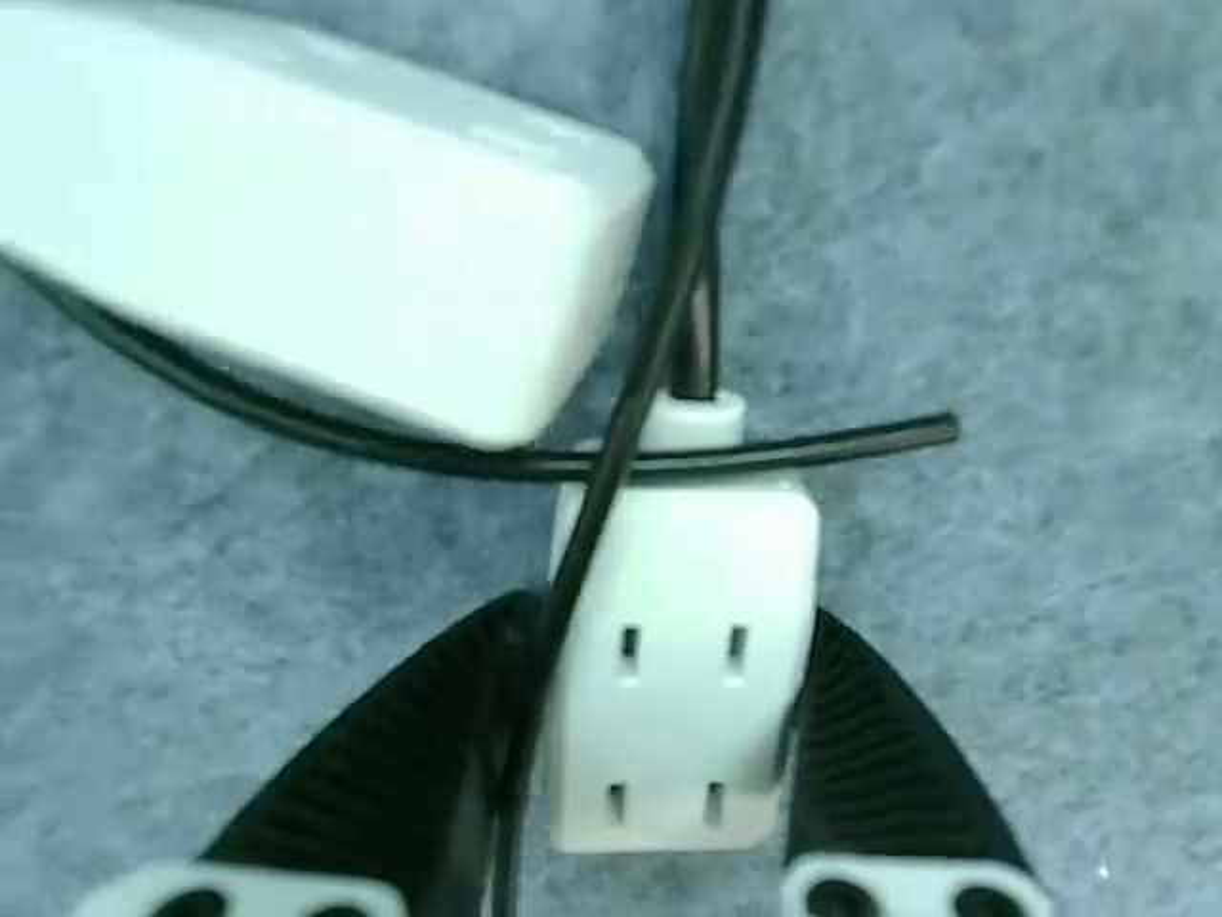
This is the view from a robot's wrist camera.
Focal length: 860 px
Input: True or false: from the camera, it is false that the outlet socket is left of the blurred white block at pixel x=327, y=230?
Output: True
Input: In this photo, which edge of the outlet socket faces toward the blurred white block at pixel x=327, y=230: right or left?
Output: Left
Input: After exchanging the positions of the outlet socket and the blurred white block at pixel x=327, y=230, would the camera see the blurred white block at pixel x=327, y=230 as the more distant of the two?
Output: Yes
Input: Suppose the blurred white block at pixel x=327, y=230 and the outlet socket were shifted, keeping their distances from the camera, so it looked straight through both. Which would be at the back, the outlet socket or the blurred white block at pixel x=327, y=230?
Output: The outlet socket
